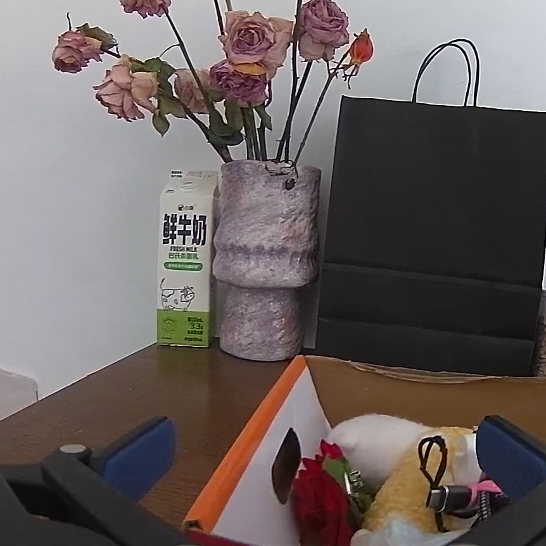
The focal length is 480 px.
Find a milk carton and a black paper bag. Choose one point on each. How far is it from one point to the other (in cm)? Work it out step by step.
Milk carton: pixel (187, 200), depth ≈ 58.6 cm
Black paper bag: pixel (437, 220), depth ≈ 52.0 cm
Difference across the image ≈ 30.7 cm
Depth difference = 58.6 - 52.0 = 6.6 cm
Distance = √(difference across the image² + depth difference²) = √(30.7² + 6.6²) = 31.4 cm
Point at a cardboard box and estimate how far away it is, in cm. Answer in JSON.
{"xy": [317, 392], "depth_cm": 37.1}
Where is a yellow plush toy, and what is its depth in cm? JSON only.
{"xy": [401, 495], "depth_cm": 22.3}
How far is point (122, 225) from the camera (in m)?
0.71
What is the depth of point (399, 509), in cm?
21.5
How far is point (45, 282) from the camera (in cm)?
76.3
